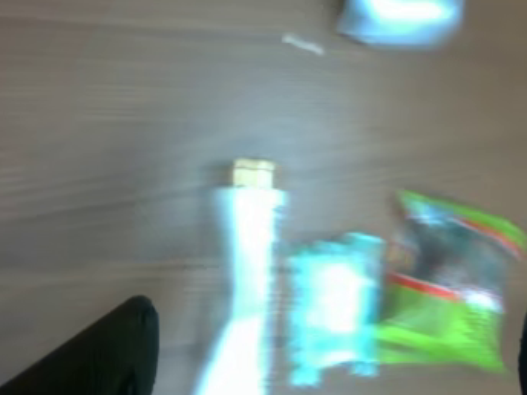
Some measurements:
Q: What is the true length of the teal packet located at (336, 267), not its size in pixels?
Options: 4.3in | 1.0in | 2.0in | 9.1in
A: 4.3in
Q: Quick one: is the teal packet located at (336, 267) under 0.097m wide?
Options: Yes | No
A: Yes
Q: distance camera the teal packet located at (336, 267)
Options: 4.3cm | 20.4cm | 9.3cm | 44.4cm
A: 44.4cm
